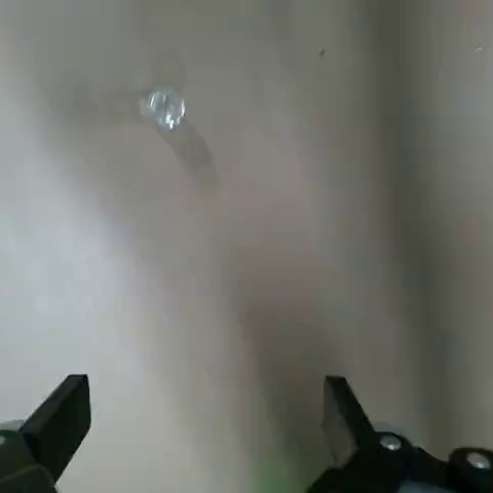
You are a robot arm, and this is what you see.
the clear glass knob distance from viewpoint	0.34 m
